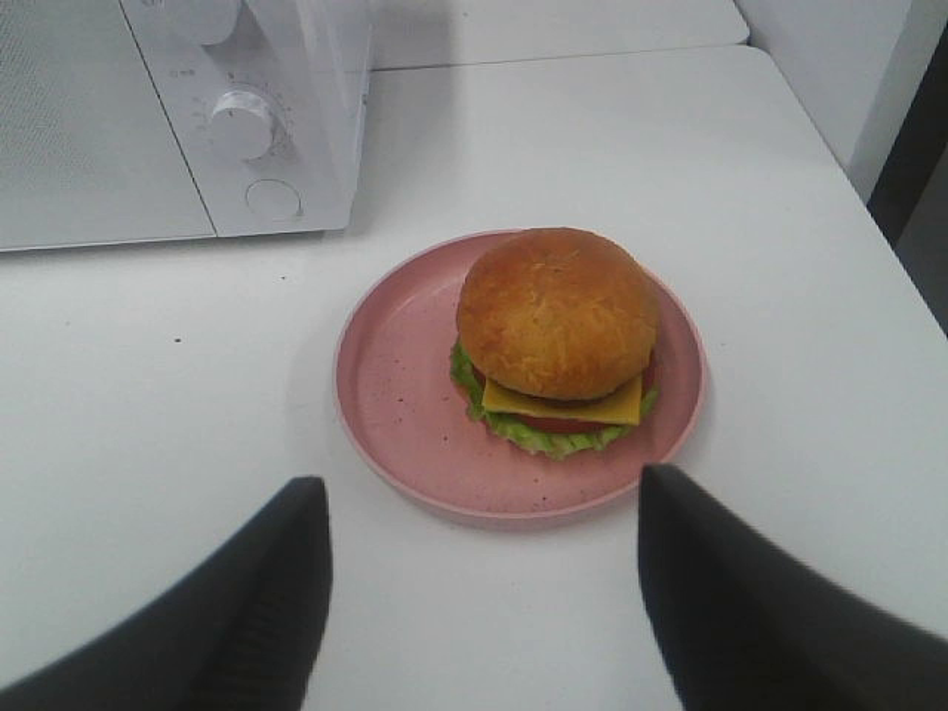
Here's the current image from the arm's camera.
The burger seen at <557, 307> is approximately 9.6 cm in width.
